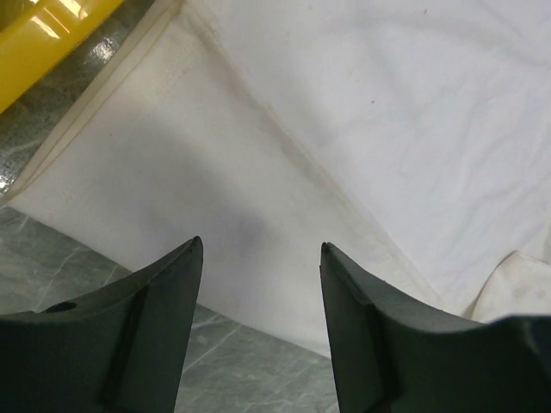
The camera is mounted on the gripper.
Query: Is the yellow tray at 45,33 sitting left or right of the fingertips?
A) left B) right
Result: A) left
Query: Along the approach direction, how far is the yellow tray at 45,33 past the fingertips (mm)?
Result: 13 millimeters.
